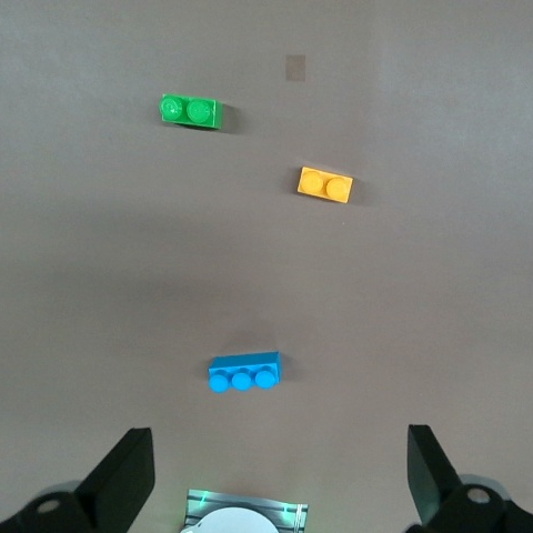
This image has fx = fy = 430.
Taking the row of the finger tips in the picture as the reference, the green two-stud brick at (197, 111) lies above it.
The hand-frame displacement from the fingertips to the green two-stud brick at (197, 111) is 4.7 inches left, 8.5 inches up and 13.7 inches forward.
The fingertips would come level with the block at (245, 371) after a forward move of 16.4 inches.
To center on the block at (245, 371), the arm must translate left.
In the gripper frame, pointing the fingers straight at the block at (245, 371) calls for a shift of 3.1 inches left and 4.4 inches down.
